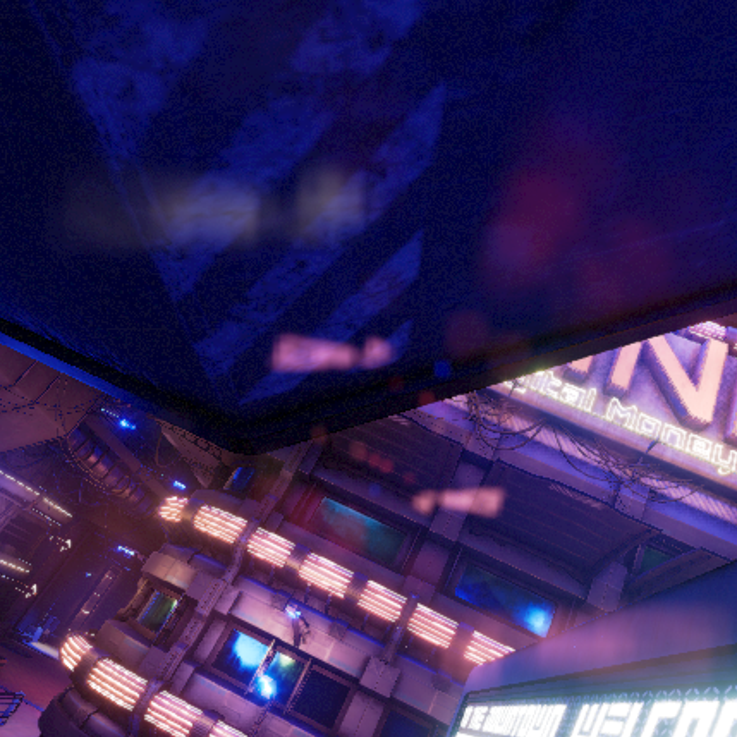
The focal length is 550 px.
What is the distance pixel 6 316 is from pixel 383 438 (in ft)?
42.2

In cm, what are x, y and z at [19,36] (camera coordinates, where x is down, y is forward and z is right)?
(-58, 111, -61)

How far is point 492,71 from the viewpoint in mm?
1350

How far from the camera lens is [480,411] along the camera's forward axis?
1777 centimetres

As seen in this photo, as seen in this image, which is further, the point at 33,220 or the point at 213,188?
the point at 33,220

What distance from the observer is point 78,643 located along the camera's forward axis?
587 inches

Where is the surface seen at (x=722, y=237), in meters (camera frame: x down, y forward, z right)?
(-0.53, 2.27, 1.47)

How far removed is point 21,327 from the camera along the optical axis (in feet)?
8.27

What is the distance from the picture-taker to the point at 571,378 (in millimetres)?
17772

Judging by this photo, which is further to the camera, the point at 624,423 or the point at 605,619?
the point at 624,423

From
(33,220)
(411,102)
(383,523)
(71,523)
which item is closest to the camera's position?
(411,102)

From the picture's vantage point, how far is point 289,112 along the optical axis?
50.4 inches

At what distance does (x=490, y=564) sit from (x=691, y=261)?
1529 centimetres

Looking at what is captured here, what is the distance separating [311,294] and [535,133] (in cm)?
77

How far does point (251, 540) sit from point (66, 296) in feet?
47.3

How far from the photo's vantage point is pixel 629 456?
17.0 meters

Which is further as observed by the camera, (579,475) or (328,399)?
(579,475)

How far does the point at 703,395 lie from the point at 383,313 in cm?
1830

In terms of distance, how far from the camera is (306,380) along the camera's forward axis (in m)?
2.13

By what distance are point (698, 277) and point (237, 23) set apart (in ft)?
7.28

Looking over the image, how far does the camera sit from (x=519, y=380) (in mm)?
17923

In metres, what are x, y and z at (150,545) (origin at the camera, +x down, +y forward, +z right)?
(13.56, 41.19, -16.34)

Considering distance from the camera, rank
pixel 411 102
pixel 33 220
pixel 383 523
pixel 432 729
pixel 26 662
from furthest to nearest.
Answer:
pixel 26 662 → pixel 383 523 → pixel 432 729 → pixel 33 220 → pixel 411 102
